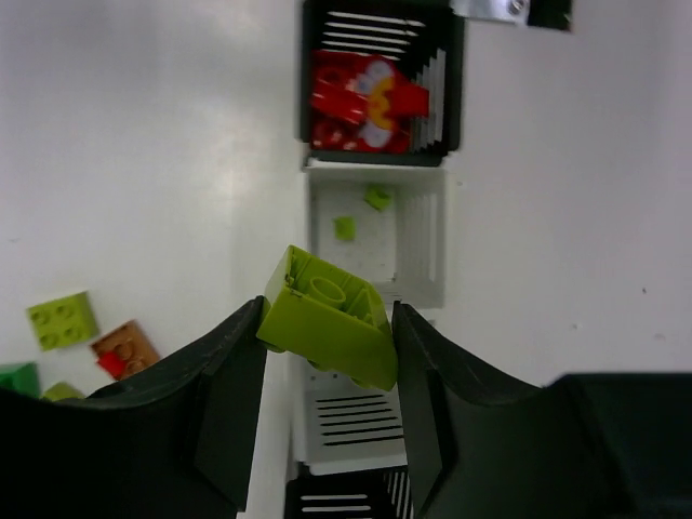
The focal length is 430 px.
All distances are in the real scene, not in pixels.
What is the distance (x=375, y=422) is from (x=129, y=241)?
21.1 centimetres

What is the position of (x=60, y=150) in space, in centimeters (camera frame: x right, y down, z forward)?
(-19.9, -7.5, 28.7)

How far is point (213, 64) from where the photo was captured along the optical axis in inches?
11.68

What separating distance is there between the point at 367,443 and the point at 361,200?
0.169 m

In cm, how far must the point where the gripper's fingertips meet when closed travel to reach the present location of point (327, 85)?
15.0

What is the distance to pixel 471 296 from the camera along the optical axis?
33.9 centimetres

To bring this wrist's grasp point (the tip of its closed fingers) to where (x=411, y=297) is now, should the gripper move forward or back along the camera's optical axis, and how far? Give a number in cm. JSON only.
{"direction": "forward", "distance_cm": 10.7}

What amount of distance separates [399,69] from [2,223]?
289 mm

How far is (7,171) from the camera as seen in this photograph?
284 mm

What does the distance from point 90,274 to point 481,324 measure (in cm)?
29.7

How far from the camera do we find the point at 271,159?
0.309 metres

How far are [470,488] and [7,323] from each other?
34.6 centimetres

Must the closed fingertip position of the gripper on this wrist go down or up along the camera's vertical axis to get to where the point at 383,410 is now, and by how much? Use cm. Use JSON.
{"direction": "down", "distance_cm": 8.5}

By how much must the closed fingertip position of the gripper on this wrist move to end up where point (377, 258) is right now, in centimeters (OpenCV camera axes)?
(2.8, -1.9, 17.7)

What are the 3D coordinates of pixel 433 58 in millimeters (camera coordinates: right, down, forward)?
(48, -116, 243)

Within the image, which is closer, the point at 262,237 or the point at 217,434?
the point at 217,434

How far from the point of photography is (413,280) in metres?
0.281

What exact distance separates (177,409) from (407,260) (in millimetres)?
239

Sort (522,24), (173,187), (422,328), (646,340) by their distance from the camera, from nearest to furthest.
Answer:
(422,328)
(173,187)
(522,24)
(646,340)

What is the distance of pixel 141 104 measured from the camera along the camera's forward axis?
29.2 centimetres

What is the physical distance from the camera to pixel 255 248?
1.029ft

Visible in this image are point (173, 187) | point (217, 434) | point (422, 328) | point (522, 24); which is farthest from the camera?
point (522, 24)

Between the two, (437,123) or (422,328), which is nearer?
(422,328)

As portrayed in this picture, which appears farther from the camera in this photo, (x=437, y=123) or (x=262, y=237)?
(x=262, y=237)

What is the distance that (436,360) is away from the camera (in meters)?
0.091

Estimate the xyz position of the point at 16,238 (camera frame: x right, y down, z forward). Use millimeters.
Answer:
(-229, -15, 288)

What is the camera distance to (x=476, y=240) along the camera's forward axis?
33.5 centimetres
